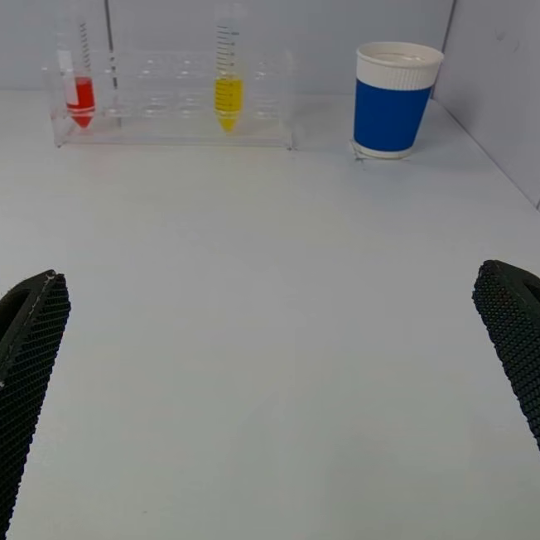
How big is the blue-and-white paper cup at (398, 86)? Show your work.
True size ~ 11.0 cm
Endpoints: (395, 158), (401, 42)
Size in the image = sqrt((401 - 395)**2 + (158 - 42)**2) = 116 px
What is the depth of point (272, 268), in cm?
37.7
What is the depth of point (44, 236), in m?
0.405
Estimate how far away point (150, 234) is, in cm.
41.0
